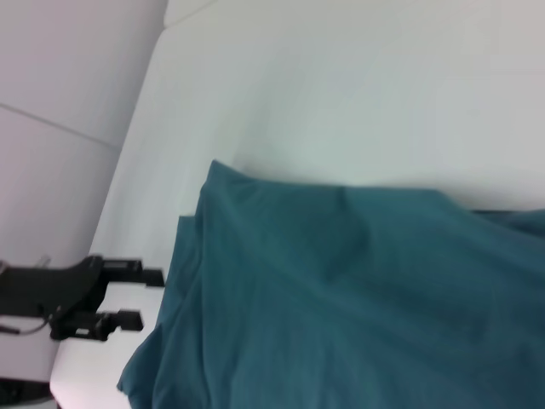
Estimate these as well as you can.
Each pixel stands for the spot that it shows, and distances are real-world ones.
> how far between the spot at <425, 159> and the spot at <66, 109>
~0.649 meters
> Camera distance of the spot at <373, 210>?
~0.345 meters
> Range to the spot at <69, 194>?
~0.823 meters
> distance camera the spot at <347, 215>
~0.363 meters
